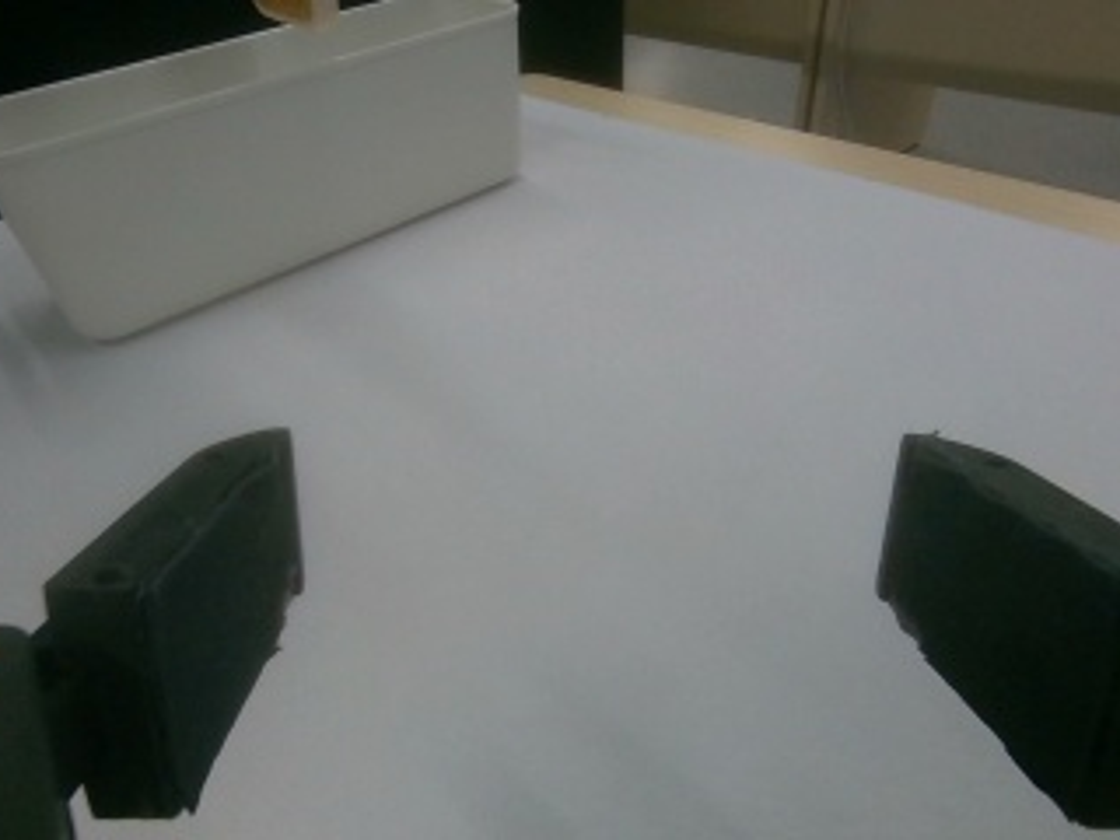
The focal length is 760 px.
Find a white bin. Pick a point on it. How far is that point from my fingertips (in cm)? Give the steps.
Where the fingertips would meet: at (580, 464), depth ≈ 11.2 cm
White bin: at (183, 169), depth ≈ 33.5 cm
Forward = object depth − fingertip depth = 33.5 − 11.2 = 22.3 cm
Right of the fingertips ≈ -15.8 cm
Down from the fingertips ≈ -11.7 cm
Total distance = √(forward² + right² + down²) = √(22.3² + (-15.8)² + (-11.7)²) = 29.7 cm
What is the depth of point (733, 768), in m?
0.18
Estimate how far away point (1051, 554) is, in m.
0.07
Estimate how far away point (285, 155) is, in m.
0.36
